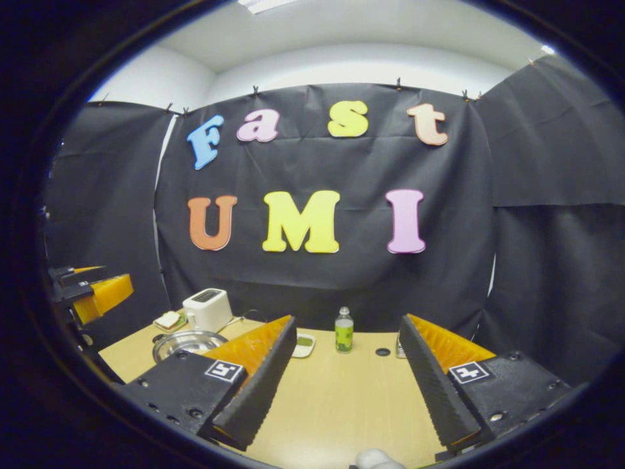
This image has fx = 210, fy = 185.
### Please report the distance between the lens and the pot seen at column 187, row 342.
549 mm.

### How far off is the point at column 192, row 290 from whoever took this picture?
1009 mm.

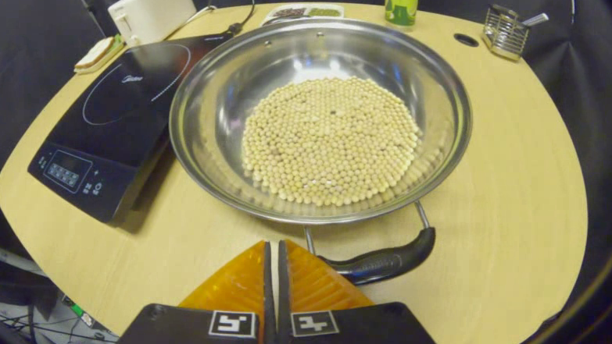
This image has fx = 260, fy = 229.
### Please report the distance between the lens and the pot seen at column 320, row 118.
261 mm.

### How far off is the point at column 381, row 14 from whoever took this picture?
439 mm.

